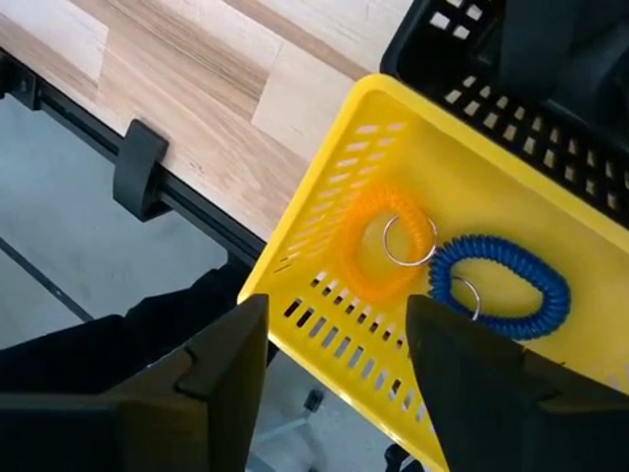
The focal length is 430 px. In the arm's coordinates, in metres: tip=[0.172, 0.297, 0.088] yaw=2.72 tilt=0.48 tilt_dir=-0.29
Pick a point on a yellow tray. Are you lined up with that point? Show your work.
Yellow tray: pixel (620, 328)
Going straight down, the gripper lands at: (423, 201)
Offset right in the image ~ 0.084 m
Offset up in the image ~ -0.041 m
Image right, in the arm's axes = (cos(yaw), sin(yaw)) = (cos(2.72), sin(2.72)) = (-0.912, 0.409)
Image up, in the arm's axes = (-sin(yaw), cos(yaw)) = (-0.409, -0.912)
Move = offset right * image right + offset up * image up = 0.084 * (-0.912, 0.409) + (-0.041) * (-0.409, -0.912) = (-0.060, 0.072) m
Goal = tip + move = (0.172, 0.297) + (-0.060, 0.072) = (0.112, 0.369) m
Length of the move = sqrt((-0.060)**2 + 0.072**2) = 0.094 m
Lined up (within 0.02 m)? 0.094 >= 0.02, so no
